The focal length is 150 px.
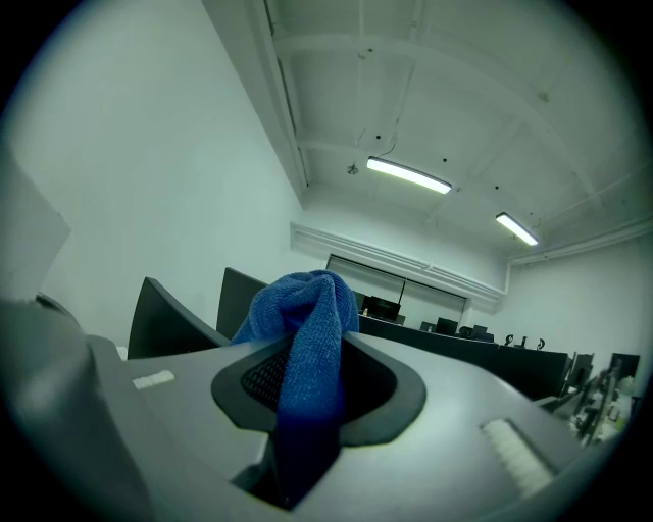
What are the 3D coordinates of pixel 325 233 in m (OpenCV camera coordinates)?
(0.009, -0.446, 2.819)

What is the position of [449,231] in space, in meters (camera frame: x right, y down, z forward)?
(2.723, -0.575, 2.834)

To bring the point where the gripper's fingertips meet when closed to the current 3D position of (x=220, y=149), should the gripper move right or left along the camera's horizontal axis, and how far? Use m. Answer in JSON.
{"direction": "left", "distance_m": 0.853}

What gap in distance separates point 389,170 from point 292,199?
1648mm

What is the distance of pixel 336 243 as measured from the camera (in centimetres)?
302.0

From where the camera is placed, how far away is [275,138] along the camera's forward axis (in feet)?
6.070

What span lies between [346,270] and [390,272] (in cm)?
93.4

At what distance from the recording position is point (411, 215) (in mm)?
3000

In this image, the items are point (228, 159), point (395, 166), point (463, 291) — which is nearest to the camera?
point (228, 159)

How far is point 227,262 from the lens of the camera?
148.3cm

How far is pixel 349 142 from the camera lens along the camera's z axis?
2.105m

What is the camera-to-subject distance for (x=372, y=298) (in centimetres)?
274.3

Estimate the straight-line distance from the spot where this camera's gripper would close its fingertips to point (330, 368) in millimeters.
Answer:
35

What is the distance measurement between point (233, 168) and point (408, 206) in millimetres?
3202

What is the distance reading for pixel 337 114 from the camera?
1745 mm

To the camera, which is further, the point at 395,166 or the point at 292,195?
the point at 292,195

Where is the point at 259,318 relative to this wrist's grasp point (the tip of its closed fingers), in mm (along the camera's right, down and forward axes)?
(-38, -12, -10)

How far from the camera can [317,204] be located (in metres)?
3.261

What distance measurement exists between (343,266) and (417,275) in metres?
1.519

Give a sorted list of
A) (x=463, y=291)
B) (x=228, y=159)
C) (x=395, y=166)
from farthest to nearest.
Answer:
(x=463, y=291)
(x=395, y=166)
(x=228, y=159)

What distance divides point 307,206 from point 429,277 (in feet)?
9.596

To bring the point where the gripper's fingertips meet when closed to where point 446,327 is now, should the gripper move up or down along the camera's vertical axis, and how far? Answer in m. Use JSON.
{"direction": "down", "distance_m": 1.289}

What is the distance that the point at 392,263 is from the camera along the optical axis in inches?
111.03

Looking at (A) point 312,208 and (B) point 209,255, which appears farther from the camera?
(A) point 312,208

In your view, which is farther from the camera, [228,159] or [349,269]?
[349,269]

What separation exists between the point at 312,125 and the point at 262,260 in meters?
2.306

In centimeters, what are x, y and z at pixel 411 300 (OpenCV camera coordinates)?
(184.8, 90.7, 299.8)
